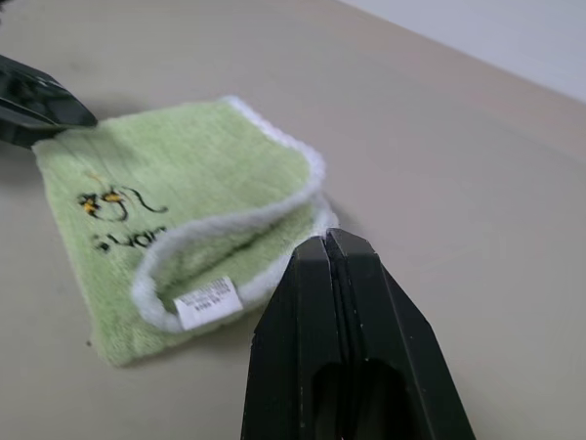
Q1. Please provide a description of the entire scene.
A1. A light green cloth with a white fuzzy border lies partly folded on a plain beige surface, with a dark embroidered design and a white label visible on it. Dark gripper fingers appear at the left edge and at the bottom of the picture. A pale white area is visible in the upper right corner.

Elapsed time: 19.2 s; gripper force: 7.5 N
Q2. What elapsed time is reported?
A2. The reported elapsed time is 19.2 s.

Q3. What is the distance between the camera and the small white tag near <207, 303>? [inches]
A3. It's about 6.1 in away.

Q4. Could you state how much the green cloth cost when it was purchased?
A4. The price of the cloth cannot be determined from the photo.

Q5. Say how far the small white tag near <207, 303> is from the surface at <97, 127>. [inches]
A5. Looks like 6.1 in.

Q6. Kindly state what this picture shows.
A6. The picture shows a folded green cloth with white edging on a beige surface, with dark gripper fingers close to it.

